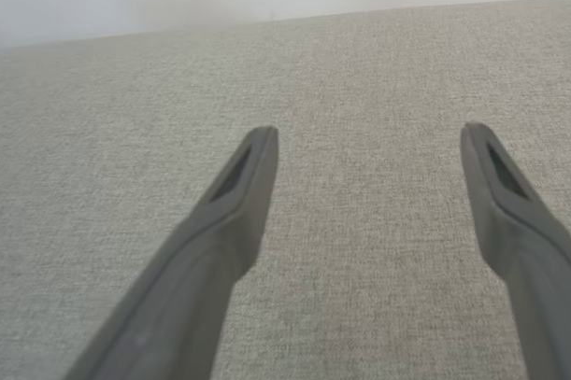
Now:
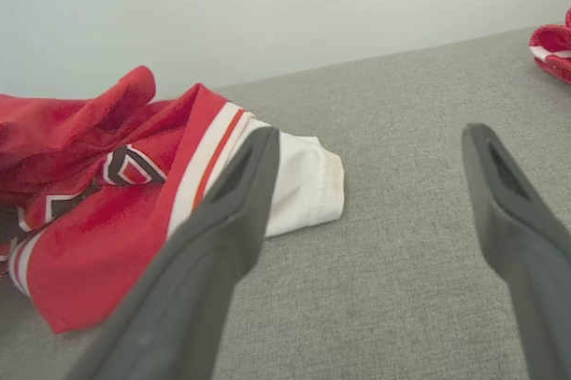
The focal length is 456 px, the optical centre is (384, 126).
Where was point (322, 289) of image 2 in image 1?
[366, 347]
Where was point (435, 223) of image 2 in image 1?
hidden
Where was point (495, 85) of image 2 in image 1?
out of view
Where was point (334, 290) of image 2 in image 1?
[383, 352]
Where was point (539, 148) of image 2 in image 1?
out of view
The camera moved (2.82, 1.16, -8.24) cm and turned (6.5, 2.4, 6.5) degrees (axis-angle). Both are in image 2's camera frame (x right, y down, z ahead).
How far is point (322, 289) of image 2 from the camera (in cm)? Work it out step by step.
Match in image 1: (366, 347)
Lens distortion: small
Without the rotation = (366, 347) rotated by (-6.5, -2.4, -6.5) degrees = (375, 417)
Shift in y = 417 - 289 = 128 px
Pixels from centre = 417 - 126 = 291 px
Depth = (focal length * move down - pixels from centre * move ahead) / shift = (456 * 1.16 - 291 * (-8.24)) / 128 = (528.96 - (-2397.84)) / 128 = 2926.8 / 128 = 22.9 cm
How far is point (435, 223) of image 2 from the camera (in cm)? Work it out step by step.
Match in image 1: hidden, so can't triangulate
Depth ≈ 25.2 cm
